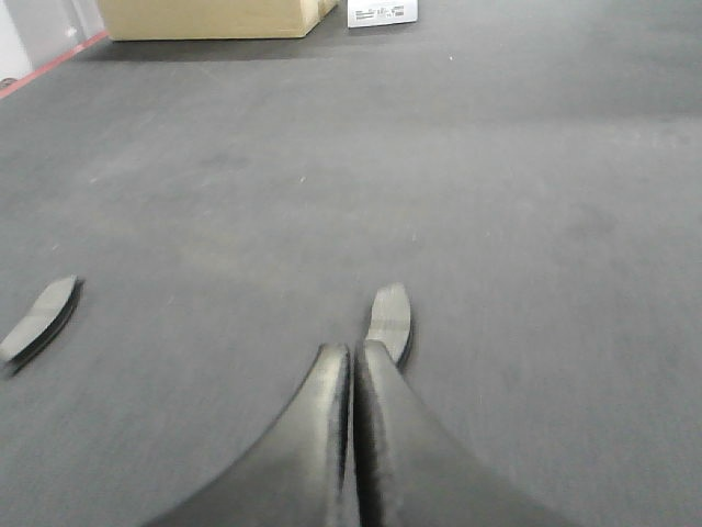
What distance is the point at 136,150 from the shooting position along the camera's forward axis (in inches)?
29.92

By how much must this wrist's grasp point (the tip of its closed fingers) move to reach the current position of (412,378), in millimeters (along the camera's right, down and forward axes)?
(46, 68, 285)

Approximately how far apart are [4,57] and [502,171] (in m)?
1.012

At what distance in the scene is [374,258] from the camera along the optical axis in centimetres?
52.0

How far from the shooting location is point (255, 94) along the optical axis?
2.897 feet

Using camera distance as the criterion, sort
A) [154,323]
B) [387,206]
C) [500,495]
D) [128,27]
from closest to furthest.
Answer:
[500,495], [154,323], [387,206], [128,27]

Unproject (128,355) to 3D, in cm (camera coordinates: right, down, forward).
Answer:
(-18.6, 9.1, 45.6)

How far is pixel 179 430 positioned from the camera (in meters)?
0.393

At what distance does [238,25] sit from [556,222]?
32.68 inches

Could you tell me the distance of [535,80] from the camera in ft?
2.672

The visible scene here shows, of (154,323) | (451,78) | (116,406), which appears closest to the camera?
(116,406)

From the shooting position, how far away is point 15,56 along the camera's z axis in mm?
1101

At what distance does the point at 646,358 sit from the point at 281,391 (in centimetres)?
26.8

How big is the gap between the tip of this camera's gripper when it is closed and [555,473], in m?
0.276

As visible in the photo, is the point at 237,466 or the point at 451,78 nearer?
the point at 237,466

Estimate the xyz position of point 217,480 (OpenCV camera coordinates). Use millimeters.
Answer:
(-16, 29, 67)

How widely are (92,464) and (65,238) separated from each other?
30.8cm

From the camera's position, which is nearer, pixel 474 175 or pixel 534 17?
pixel 474 175

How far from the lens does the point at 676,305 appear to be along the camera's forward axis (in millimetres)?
435

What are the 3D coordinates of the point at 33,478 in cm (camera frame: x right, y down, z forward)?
(-22.0, 16.0, 37.7)

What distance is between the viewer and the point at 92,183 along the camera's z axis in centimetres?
69.8

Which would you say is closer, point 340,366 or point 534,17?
point 340,366

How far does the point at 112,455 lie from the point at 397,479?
379mm

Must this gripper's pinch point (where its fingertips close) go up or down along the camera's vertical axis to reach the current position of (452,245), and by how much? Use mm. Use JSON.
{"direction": "up", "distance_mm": 31}

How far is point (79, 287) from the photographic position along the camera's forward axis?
0.533 m

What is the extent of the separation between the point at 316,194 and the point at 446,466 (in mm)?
559

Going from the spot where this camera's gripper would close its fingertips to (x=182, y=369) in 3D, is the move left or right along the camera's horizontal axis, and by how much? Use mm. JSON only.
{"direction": "left", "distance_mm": 135}
